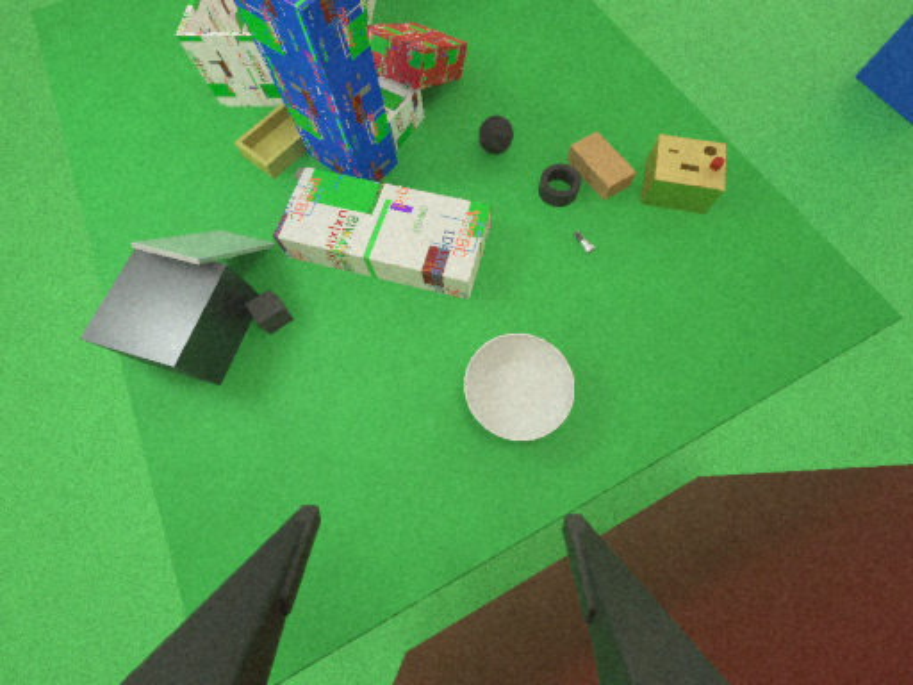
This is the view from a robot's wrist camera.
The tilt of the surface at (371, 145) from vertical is 0°.
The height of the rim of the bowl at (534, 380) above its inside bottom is 3 cm.
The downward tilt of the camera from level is 71°.
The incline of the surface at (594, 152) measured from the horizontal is 1°.
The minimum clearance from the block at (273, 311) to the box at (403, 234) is 5 cm.
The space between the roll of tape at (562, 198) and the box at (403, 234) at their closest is 7 cm.
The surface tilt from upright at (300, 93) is 0°.
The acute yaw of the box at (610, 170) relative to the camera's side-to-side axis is 59°.
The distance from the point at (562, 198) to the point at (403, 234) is 19 cm.
